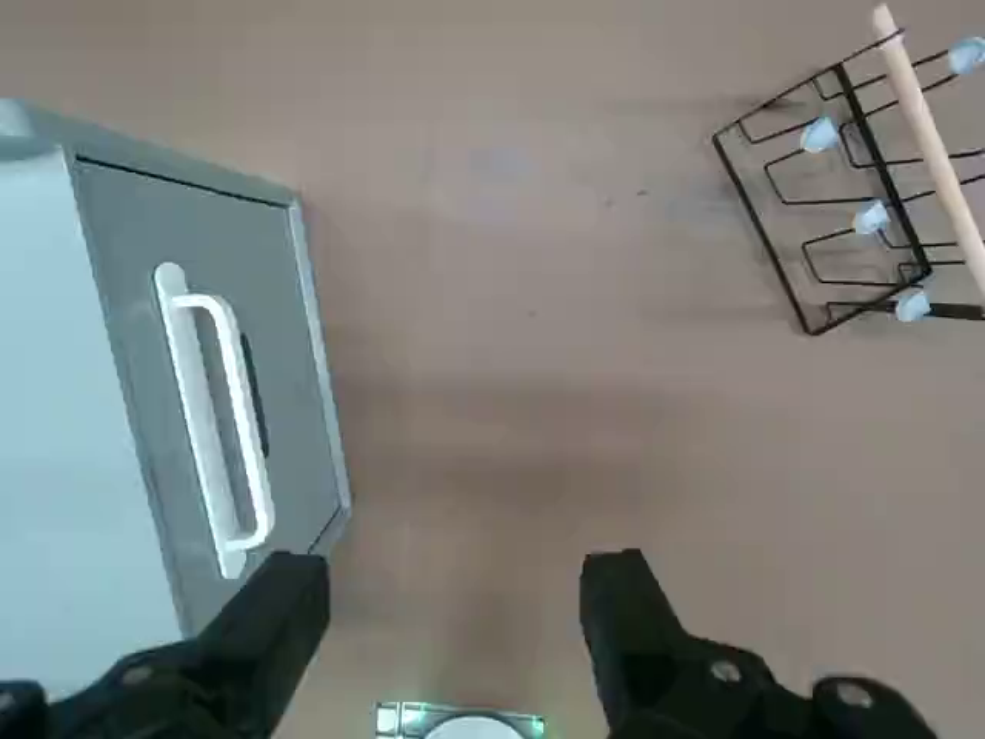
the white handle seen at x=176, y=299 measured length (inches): 6.4
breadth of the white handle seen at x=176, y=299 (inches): 1.5
